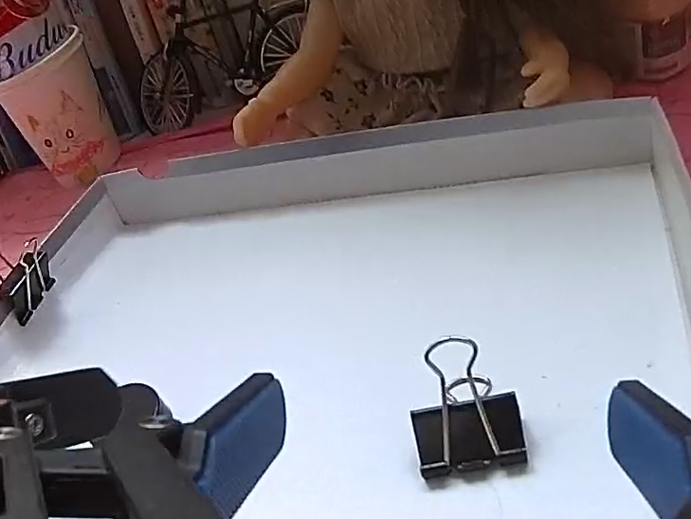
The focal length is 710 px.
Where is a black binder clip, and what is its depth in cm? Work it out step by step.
Location: (459, 436)
Edges: (411, 413), (515, 396)
Span in the image = √((515 − 411)² + (413 − 396)²) = 105 px
Physical span ≈ 3.3 cm
Distance = focal length × physical span / span in the image = 710 × 3.3 / 105 = 22.3 cm
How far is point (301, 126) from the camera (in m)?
0.387
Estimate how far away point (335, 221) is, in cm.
34.3
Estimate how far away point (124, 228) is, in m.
0.385
